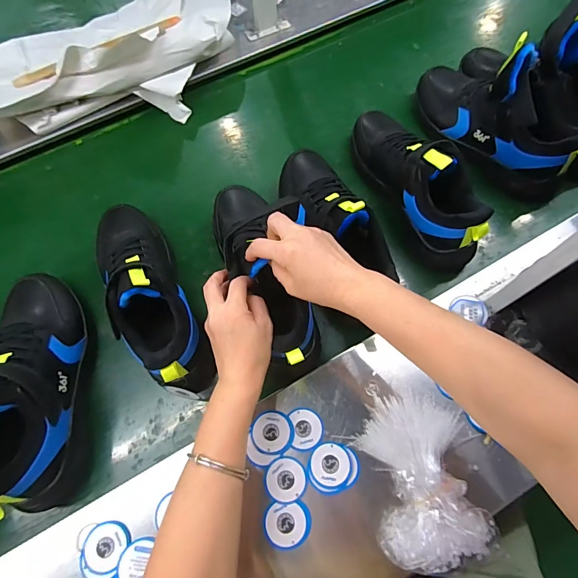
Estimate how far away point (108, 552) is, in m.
0.40
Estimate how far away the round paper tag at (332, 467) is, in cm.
42.2
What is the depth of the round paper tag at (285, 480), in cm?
41.8
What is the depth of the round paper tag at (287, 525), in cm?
40.2
